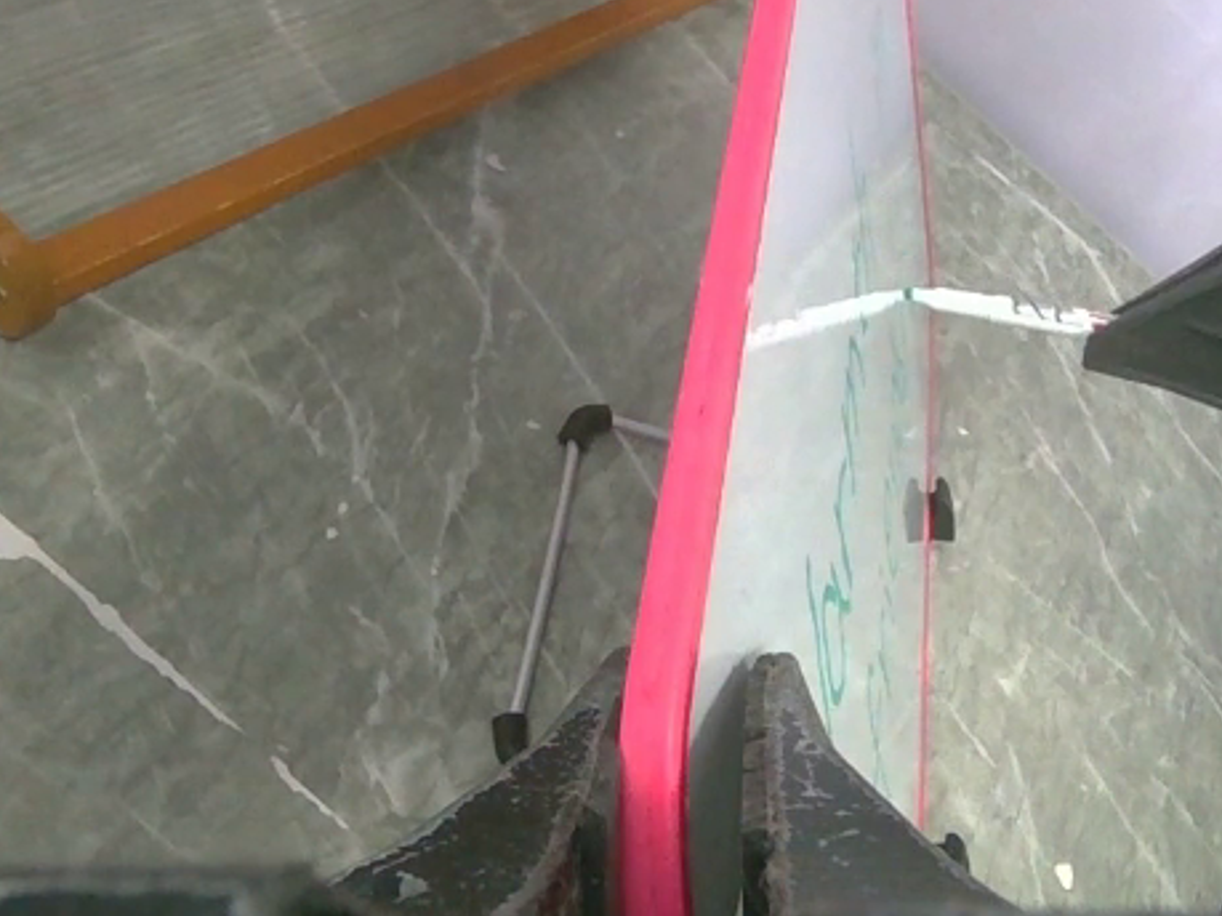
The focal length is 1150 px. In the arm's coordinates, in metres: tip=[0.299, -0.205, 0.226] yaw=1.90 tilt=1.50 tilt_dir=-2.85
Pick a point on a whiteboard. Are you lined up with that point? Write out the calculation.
Whiteboard: at (789, 531)
Where the gripper would land if lowered vertically: (703, 674)
Gap right in the image ≈ 0.010 m
Gap up in the image ≈ 0.023 m
Image right, in the arm's axes = (cos(yaw), sin(yaw)) = (cos(1.90), sin(1.90)) = (-0.323, 0.946)
Image up, in the arm's axes = (-sin(yaw), cos(yaw)) = (-0.946, -0.323)
Move = gap right · image right + gap up · image up = 0.010 · (-0.323, 0.946) + 0.023 · (-0.946, -0.323) = (-0.025, 0.002) m
Goal = tip + move = (0.299, -0.205) + (-0.025, 0.002) = (0.274, -0.203) m
Length of the move = √((-0.025)² + 0.002²) = 0.025 m
Lined up (within 0.02 m)? 0.025 ≥ 0.02, so no
